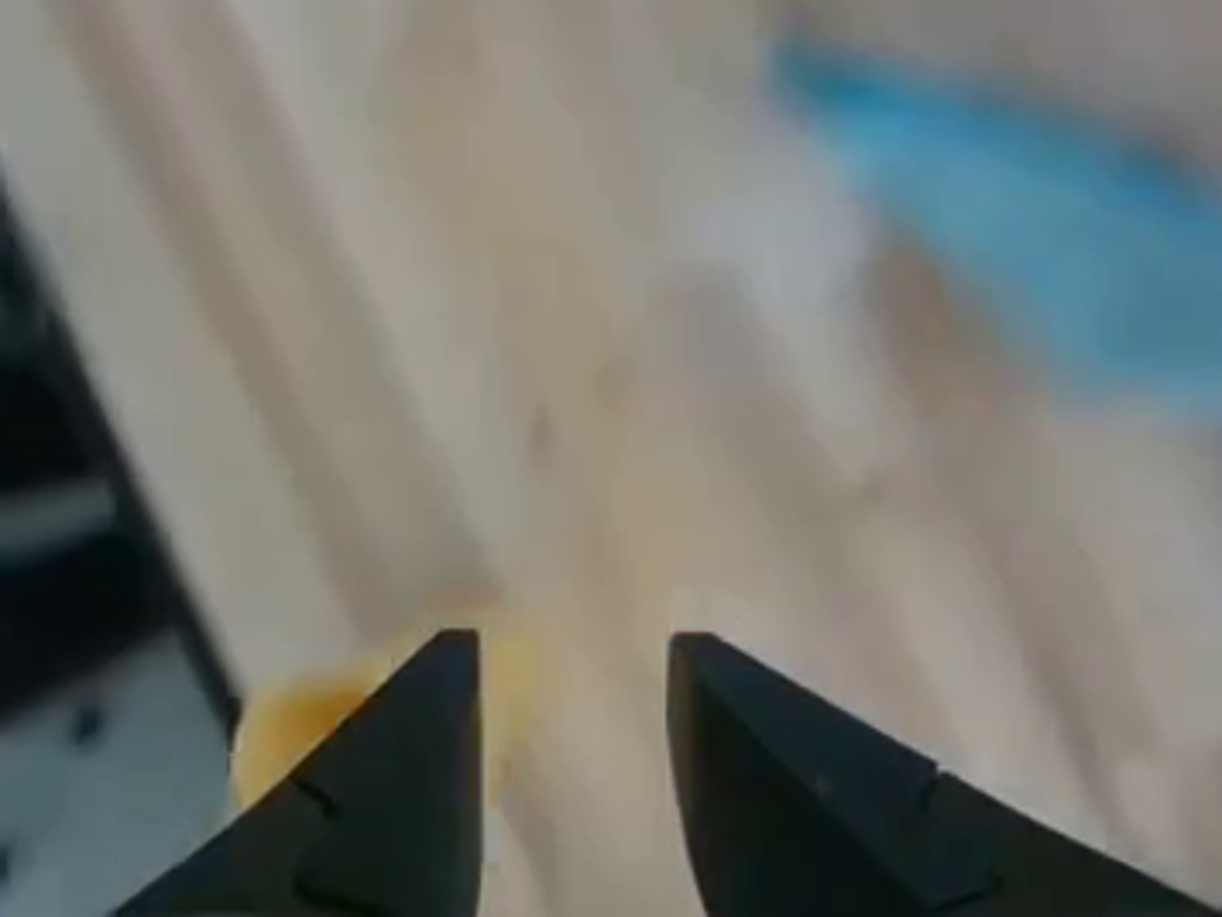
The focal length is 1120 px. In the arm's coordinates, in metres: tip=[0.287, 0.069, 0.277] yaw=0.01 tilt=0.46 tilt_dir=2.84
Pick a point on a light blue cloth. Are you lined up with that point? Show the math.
Light blue cloth: at (1189, 324)
Going straight down, the gripper lands at: (909, 370)
Error right in the image ≈ 0.074 m
Error up in the image ≈ 0.019 m
Image right, in the arm's axes = (cos(yaw), sin(yaw)) = (cos(0.01), sin(0.01)) = (1.000, 0.010)
Image up, in the arm's axes = (-sin(yaw), cos(yaw)) = (-0.010, 1.000)
Move = error right × image right + error up × image up = 0.074 × (1.000, 0.010) + 0.019 × (-0.010, 1.000) = (0.074, 0.020) m
New position = tip + move = (0.287, 0.069) + (0.074, 0.020) = (0.361, 0.089) m
Distance to move = √(0.074² + 0.020²) = 0.077 m
Lined up (within 0.02 m)? 0.077 ≥ 0.02, so no
